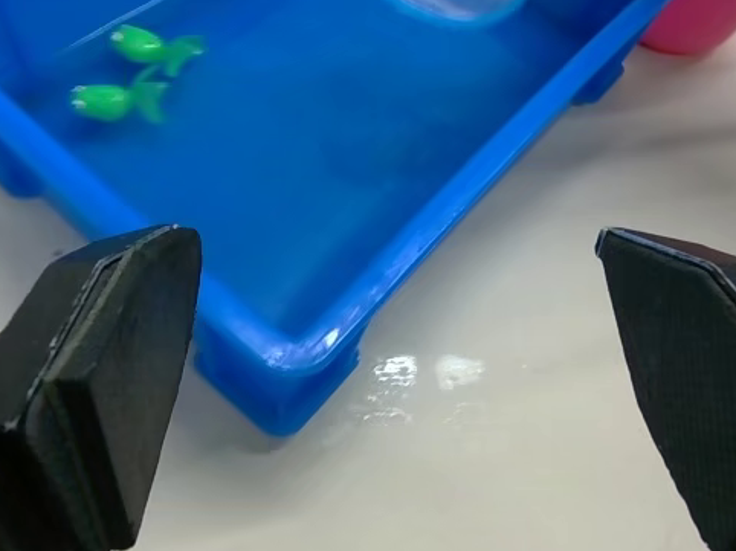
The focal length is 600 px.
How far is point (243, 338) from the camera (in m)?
0.151
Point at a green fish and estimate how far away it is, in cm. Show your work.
Pixel: (135, 43)
Edges: (112, 44), (190, 58)
Span in pixels = sqrt((190 - 112)^2 + (58 - 44)^2) = 79 px
True span ≈ 3.2 cm
Distance = focal length * true span / span in pixels = 600 * 3.2 / 79 = 24.3 cm
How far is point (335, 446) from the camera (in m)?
0.223
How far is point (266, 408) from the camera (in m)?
0.202
